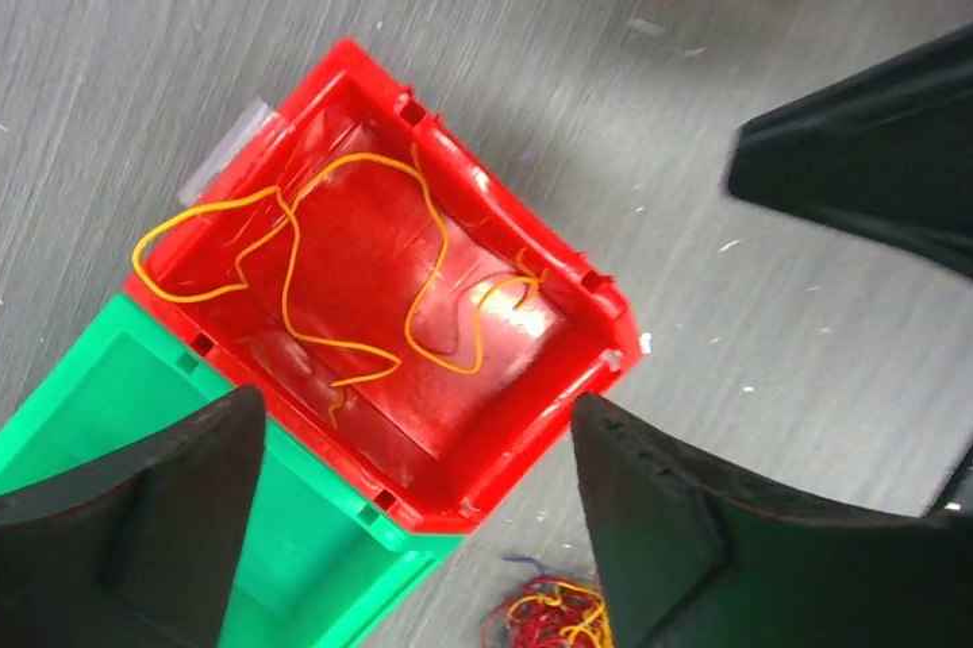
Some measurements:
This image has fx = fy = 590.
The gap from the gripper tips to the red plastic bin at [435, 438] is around 15.4 centimetres.
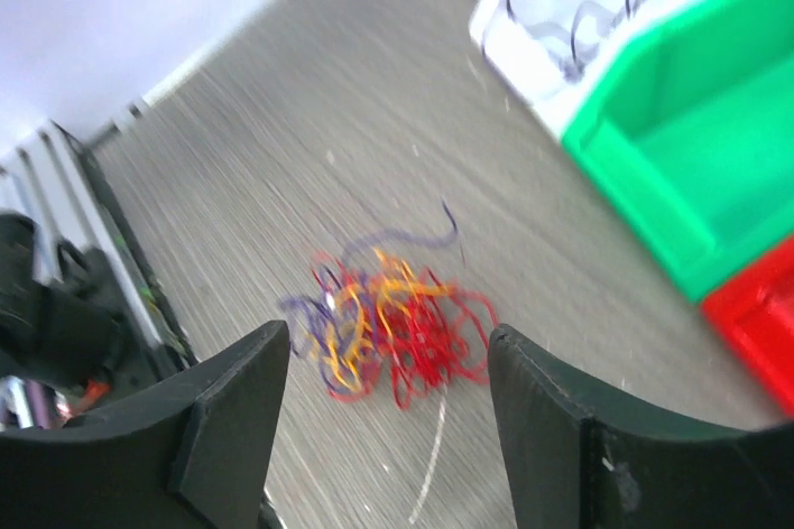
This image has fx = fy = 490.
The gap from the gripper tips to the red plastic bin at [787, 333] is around 17.3 centimetres.
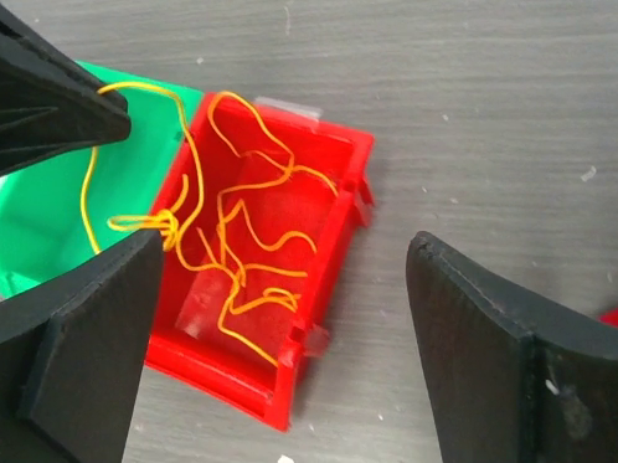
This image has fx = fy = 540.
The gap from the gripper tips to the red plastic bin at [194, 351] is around 22.0 centimetres.
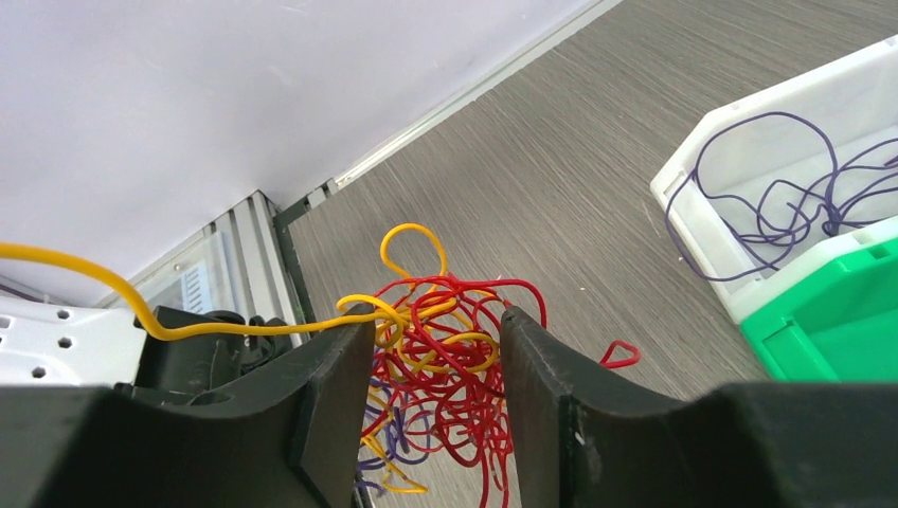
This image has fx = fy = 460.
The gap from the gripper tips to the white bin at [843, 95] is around 31.6 centimetres.
